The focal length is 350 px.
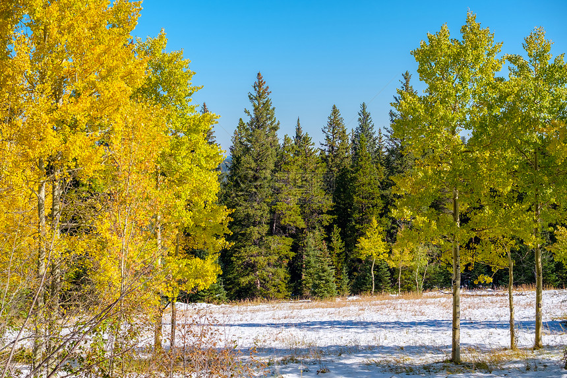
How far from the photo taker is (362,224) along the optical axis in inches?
1474

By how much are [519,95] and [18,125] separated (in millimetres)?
11705

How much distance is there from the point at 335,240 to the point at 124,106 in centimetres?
3181

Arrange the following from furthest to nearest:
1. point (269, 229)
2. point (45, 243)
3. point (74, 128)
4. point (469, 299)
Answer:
point (269, 229) → point (469, 299) → point (74, 128) → point (45, 243)

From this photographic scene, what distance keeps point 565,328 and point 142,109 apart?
51.5 feet

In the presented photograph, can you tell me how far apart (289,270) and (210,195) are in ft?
90.2

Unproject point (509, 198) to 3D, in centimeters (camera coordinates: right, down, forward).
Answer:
(638, 28, 1002)

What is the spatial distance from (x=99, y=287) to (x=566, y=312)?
19.2 m

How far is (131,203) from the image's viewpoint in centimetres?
735

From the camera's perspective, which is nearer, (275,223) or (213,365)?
(213,365)

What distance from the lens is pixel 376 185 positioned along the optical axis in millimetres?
37562

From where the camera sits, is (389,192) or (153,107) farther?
(389,192)

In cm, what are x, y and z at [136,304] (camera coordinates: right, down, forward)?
(-270, 213, 654)

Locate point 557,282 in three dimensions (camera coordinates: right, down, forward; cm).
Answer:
(2303, 787, 2981)

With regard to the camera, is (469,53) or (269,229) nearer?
(469,53)

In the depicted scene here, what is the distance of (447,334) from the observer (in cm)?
1289

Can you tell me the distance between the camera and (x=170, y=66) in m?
10.8

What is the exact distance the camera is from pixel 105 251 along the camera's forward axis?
755 centimetres

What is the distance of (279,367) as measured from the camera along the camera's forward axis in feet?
29.5

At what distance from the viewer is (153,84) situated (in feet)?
36.3

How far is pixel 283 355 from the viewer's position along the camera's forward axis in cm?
1057

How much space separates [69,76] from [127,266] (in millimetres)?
4324

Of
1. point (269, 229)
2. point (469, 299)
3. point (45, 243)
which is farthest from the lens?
point (269, 229)
